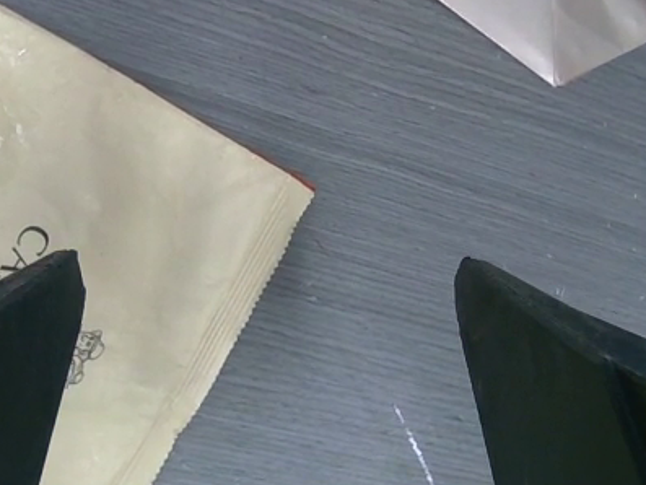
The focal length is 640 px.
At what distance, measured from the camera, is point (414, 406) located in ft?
0.923

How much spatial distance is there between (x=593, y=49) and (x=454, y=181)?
0.079m

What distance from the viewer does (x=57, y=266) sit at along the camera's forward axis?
0.130m

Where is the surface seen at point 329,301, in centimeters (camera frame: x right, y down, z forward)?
(0.2, 2.5, 27.1)

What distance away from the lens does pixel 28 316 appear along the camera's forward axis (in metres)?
0.114

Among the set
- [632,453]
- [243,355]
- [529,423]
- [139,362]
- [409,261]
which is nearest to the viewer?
[632,453]

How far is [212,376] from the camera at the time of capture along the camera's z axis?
24.8cm

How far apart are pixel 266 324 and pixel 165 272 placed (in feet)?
0.159

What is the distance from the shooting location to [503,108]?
295 mm

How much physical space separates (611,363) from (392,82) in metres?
0.210

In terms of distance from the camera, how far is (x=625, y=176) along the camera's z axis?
12.33 inches

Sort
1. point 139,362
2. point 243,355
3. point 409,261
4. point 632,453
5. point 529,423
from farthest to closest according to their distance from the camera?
point 409,261 > point 243,355 > point 139,362 > point 529,423 > point 632,453

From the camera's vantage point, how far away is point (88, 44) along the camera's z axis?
24.2 centimetres

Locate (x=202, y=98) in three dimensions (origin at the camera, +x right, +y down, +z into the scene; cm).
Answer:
(-5.0, -5.9, 25.5)

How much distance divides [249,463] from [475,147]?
167 millimetres

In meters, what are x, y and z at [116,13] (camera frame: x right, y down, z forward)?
(-0.083, -0.092, 0.245)

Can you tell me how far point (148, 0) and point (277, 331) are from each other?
0.145 metres

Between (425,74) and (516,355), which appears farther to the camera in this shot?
(425,74)

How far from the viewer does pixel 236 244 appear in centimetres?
24.9

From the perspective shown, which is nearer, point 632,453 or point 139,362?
point 632,453

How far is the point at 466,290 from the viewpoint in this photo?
14.5 cm

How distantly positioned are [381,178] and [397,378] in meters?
0.086

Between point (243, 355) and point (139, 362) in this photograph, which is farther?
point (243, 355)
